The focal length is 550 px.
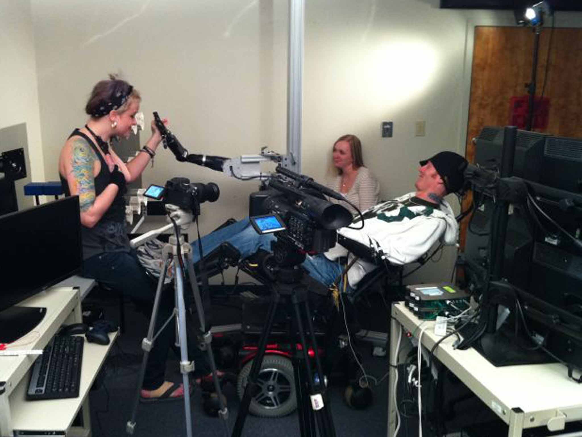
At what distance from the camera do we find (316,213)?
63.3 inches

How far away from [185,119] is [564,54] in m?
2.74

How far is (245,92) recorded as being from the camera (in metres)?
3.79

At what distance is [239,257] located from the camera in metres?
2.46

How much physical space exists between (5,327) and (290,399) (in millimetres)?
1274

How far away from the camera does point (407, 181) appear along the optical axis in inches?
160

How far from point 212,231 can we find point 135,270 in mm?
1371

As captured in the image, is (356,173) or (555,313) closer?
(555,313)

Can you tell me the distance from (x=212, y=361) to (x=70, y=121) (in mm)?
2252

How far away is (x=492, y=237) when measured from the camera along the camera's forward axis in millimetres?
1595

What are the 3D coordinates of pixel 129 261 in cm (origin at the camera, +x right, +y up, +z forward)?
(-70, -19, 241)

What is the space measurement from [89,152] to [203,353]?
1063 millimetres

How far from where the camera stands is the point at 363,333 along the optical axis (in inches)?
120

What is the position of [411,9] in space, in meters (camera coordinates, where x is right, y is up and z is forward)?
(0.83, 1.44, 3.82)

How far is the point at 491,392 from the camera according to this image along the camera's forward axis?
1472 mm

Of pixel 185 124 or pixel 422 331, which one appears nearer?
pixel 422 331

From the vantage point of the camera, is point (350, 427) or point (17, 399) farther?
point (350, 427)

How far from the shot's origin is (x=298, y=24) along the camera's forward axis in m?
3.34

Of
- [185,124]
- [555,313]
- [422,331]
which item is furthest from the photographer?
[185,124]

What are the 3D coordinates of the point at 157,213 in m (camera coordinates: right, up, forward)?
(-0.92, 0.03, 3.80)

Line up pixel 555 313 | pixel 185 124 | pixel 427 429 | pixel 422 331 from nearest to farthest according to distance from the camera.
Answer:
pixel 555 313
pixel 422 331
pixel 427 429
pixel 185 124

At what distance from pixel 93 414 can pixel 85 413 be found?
1.13 ft

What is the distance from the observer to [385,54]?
3852 millimetres
